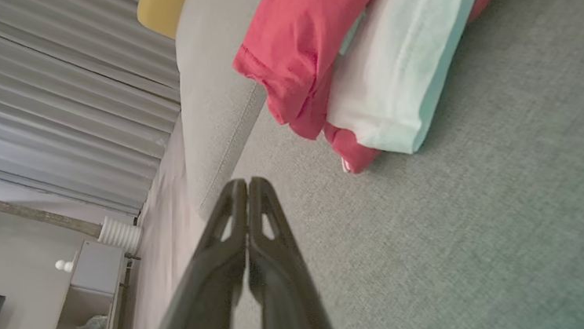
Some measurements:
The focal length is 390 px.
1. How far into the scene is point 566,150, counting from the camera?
Approx. 13.2 cm
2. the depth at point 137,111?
Approx. 364.5 cm
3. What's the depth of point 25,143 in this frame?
Approx. 347.0 cm
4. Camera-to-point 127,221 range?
Approx. 407.0 cm
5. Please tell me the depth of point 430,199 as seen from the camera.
Approx. 17.0 cm
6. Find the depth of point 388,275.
Approx. 17.6 cm
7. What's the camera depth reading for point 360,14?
Approx. 19.5 cm
